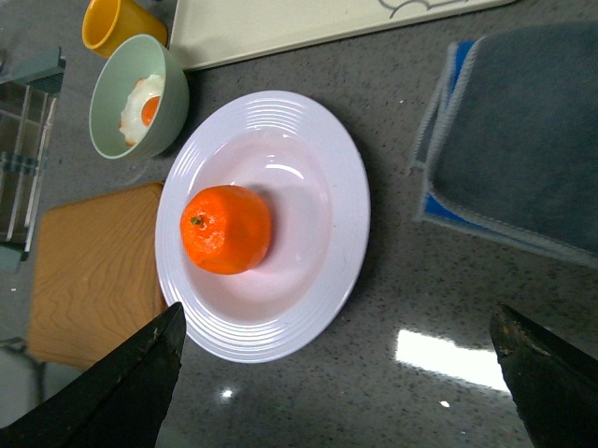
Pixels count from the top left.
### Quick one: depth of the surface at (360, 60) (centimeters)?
30.6 cm

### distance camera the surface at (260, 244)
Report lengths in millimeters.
299 mm

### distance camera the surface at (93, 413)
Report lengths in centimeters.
6.3 cm

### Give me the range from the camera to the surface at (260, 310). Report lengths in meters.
0.299 m

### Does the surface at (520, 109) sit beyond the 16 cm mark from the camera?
Yep

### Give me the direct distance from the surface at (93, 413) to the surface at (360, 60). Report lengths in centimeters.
31.0 cm

